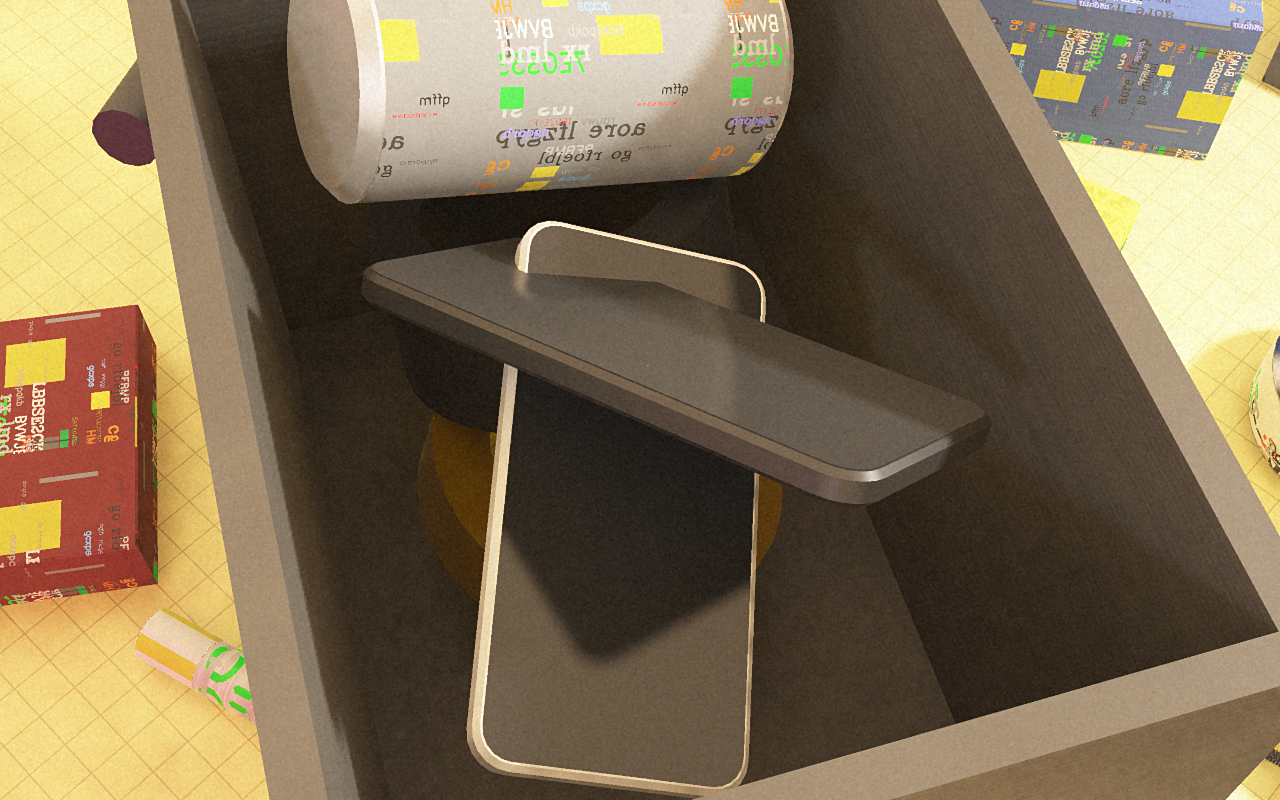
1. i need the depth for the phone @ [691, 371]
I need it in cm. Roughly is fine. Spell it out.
thirty-seven centimetres
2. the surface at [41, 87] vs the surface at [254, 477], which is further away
the surface at [41, 87]
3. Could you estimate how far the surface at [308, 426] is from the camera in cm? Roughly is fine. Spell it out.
fifty-eight centimetres
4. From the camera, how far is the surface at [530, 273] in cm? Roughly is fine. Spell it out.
forty-two centimetres
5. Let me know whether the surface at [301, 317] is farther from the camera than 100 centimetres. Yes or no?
no
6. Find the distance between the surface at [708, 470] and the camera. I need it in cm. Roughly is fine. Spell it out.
forty-one centimetres
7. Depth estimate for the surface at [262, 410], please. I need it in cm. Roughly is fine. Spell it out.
thirty-seven centimetres
